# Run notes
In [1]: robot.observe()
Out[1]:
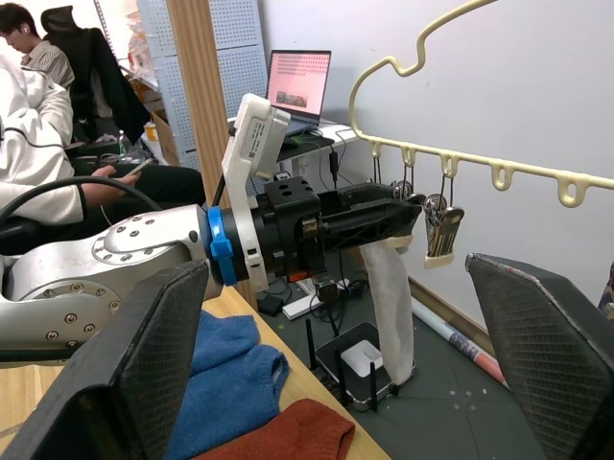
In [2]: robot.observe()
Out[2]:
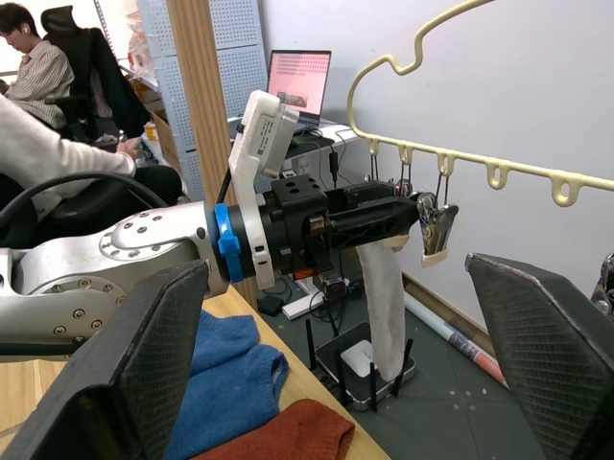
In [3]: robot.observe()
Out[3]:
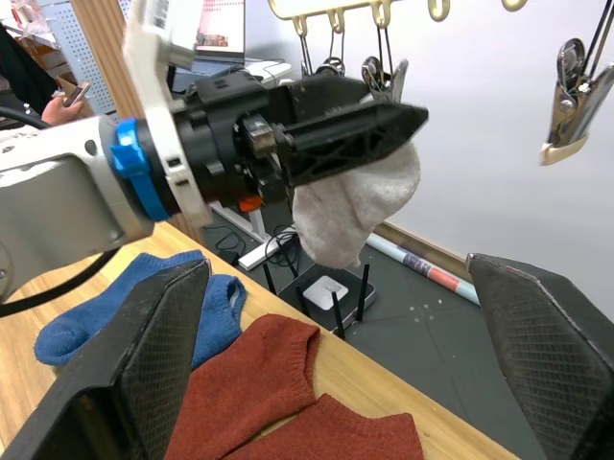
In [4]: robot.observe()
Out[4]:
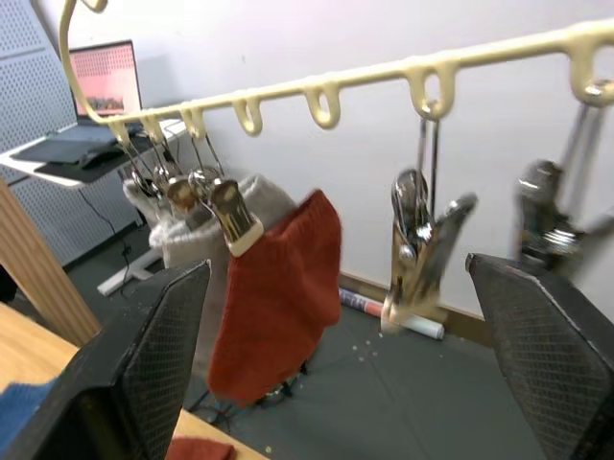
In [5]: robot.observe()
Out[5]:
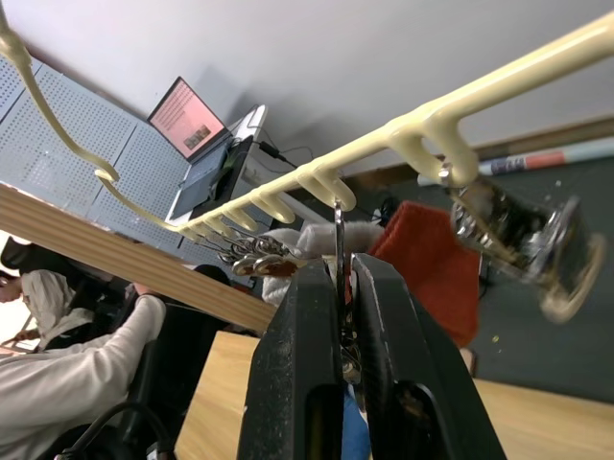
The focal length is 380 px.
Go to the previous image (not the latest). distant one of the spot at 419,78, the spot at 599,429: The spot at 419,78.
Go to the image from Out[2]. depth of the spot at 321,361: 41.8 inches.
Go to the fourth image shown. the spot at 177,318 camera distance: 3.2 inches.
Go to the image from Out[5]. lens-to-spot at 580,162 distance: 37.6 inches.
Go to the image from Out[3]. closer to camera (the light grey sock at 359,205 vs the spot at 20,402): The light grey sock at 359,205.
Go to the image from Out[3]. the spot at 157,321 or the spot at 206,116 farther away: The spot at 206,116.
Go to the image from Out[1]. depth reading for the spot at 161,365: 2.8 inches.
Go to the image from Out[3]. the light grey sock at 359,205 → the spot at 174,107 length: 4.2 inches.
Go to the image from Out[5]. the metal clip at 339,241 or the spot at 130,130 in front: The metal clip at 339,241.
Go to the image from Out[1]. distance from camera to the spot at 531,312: 3.1 inches.
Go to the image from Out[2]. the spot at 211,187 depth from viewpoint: 20.8 inches.
